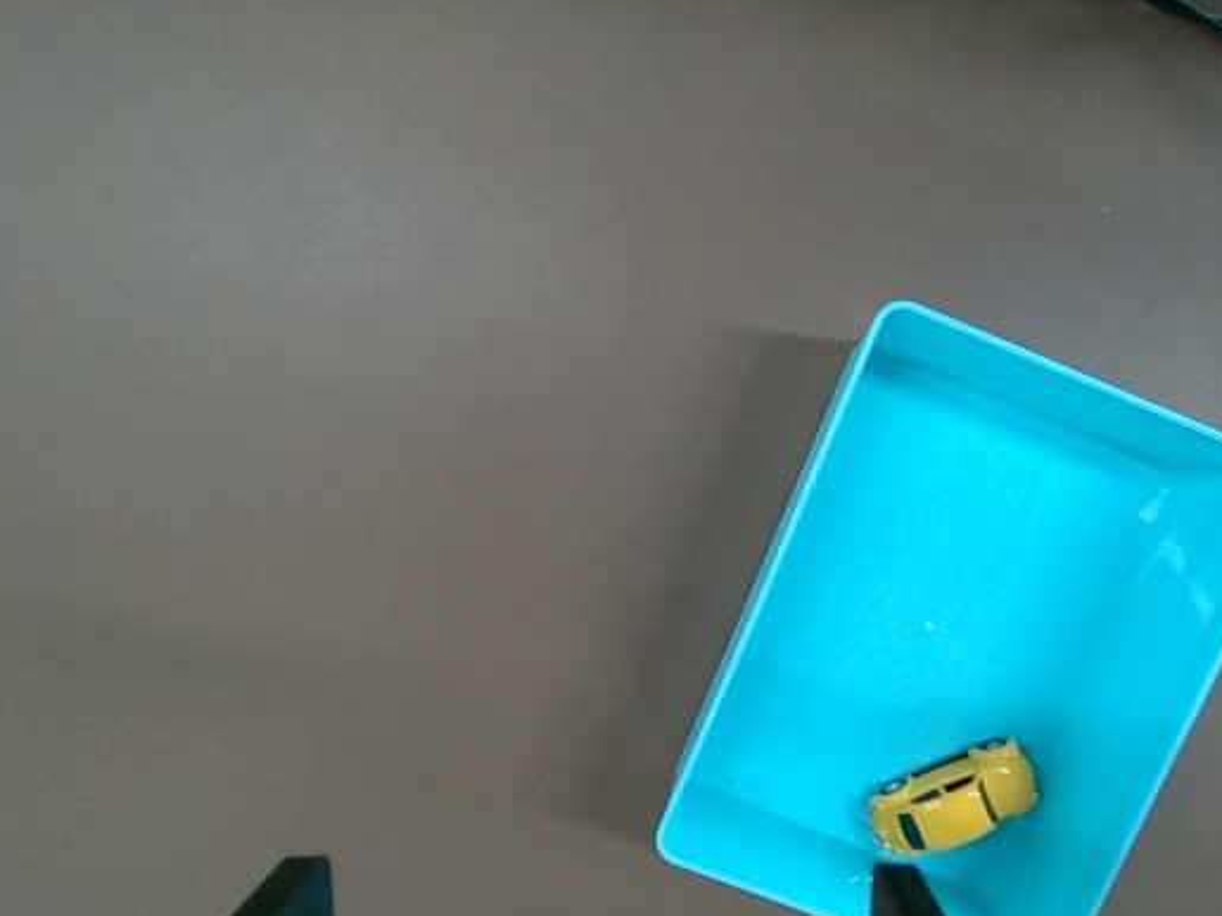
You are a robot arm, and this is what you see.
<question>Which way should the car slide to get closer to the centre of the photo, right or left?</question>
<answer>left</answer>
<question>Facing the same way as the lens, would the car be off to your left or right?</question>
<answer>right</answer>
